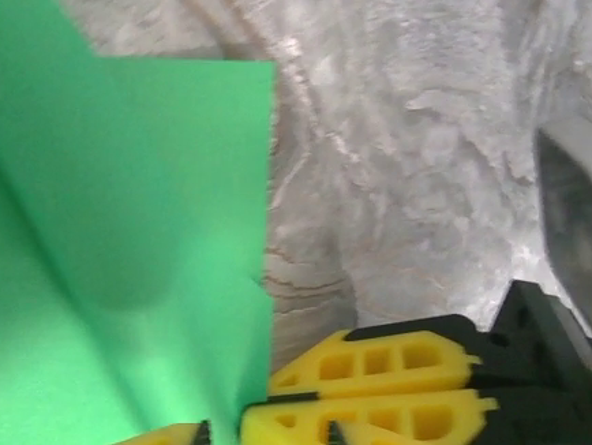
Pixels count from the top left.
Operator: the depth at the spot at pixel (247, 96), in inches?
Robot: 5.1 inches.
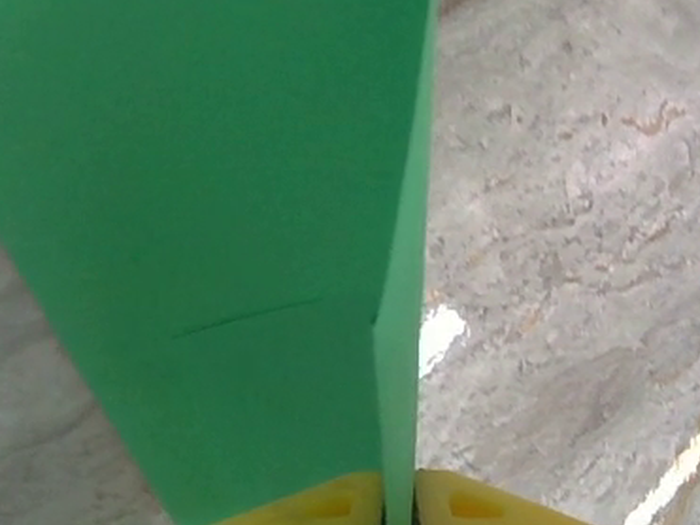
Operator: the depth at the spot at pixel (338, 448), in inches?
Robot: 4.4 inches.
